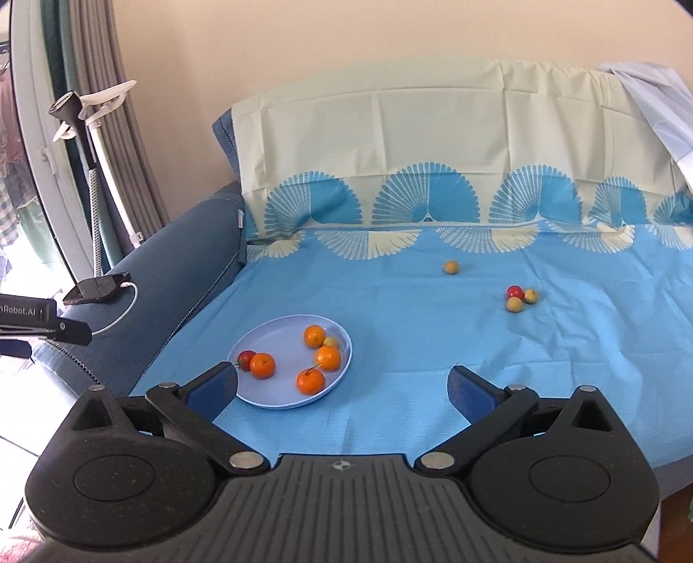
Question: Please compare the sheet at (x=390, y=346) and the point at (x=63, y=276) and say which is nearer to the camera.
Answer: sheet at (x=390, y=346)

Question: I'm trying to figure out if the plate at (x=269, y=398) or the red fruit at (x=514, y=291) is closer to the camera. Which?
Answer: plate

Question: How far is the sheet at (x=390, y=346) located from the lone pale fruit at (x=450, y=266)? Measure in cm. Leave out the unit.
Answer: 22.5

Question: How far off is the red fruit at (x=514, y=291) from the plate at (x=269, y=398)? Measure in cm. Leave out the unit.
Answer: 43.6

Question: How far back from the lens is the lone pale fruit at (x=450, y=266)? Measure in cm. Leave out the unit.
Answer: 60.8

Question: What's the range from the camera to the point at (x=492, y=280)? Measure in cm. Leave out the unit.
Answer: 57.0

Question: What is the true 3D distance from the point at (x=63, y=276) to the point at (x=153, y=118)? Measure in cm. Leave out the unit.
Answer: 70.4

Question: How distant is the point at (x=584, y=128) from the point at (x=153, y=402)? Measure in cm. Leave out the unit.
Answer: 95.8

